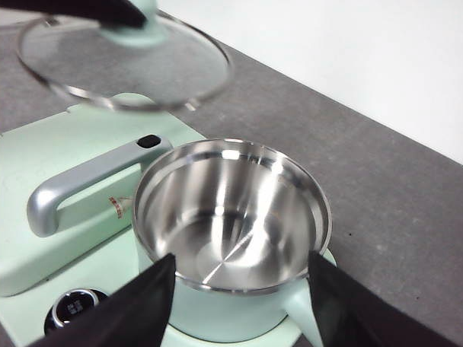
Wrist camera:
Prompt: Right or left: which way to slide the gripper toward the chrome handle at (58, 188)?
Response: Left, as far as I can tell.

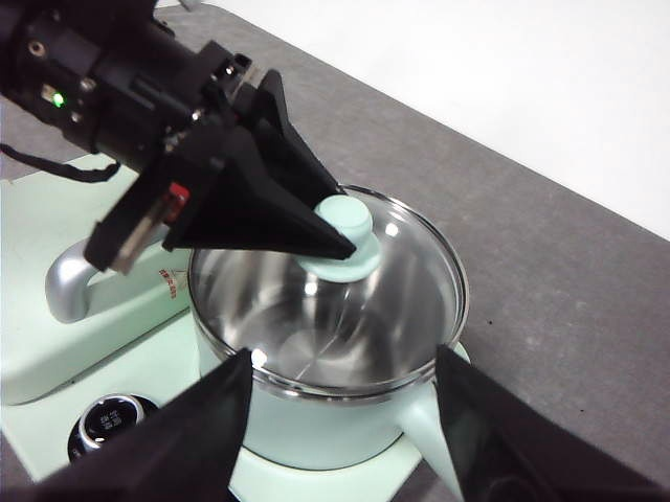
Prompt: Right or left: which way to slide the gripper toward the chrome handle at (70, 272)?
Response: Left, as far as I can tell.

